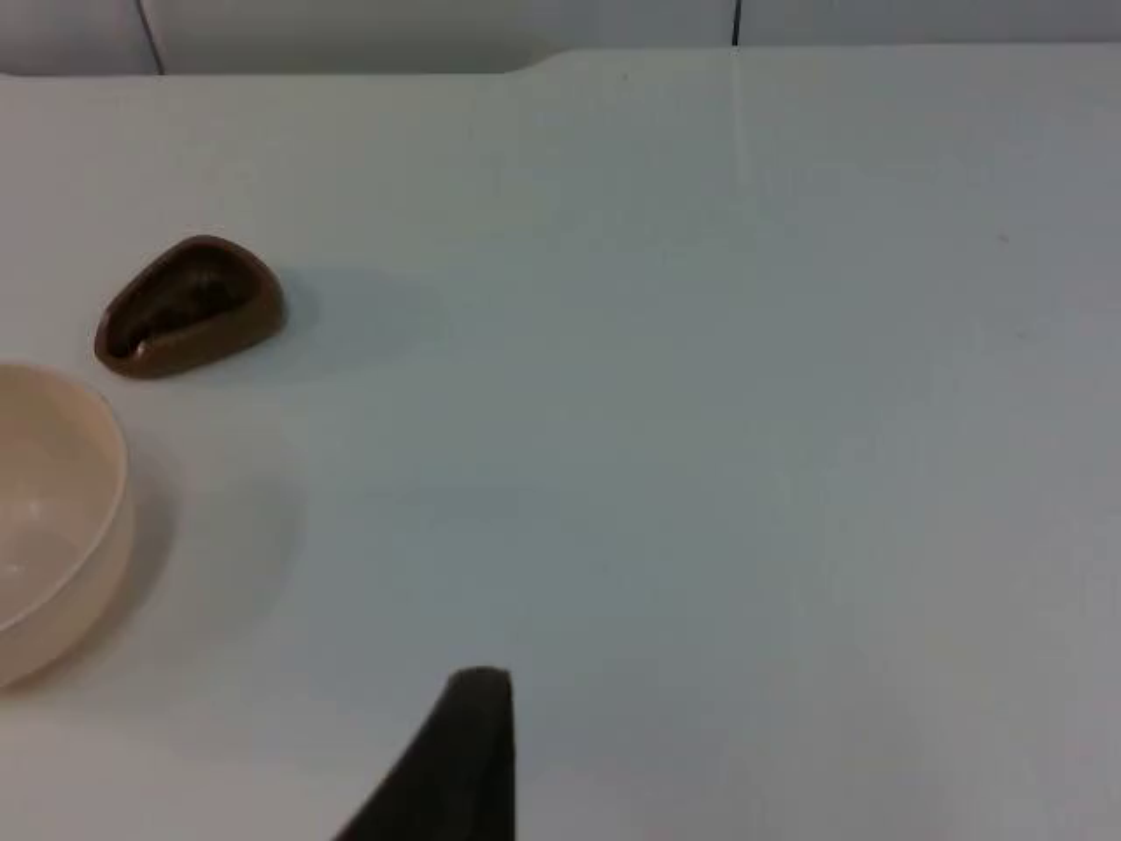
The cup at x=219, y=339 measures 61 mm across.
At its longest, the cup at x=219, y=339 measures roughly 91 mm.
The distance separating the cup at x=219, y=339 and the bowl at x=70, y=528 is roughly 116 mm.
